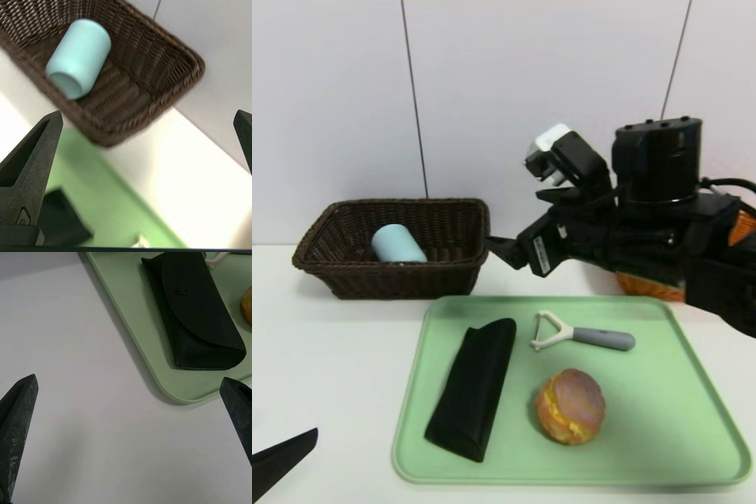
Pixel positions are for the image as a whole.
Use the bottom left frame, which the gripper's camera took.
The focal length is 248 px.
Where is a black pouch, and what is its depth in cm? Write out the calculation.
Location: (197, 320)
Endpoints: (162, 320), (222, 301)
Size in the image = sqrt((222 - 162)^2 + (320 - 301)^2) = 63 px
Physical size: about 6.7 cm
Depth = focal length * physical size / size in the image = 248 * 6.7 / 63 = 26.4 cm
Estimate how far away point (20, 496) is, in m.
0.202
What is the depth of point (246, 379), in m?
0.276
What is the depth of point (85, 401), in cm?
24.3
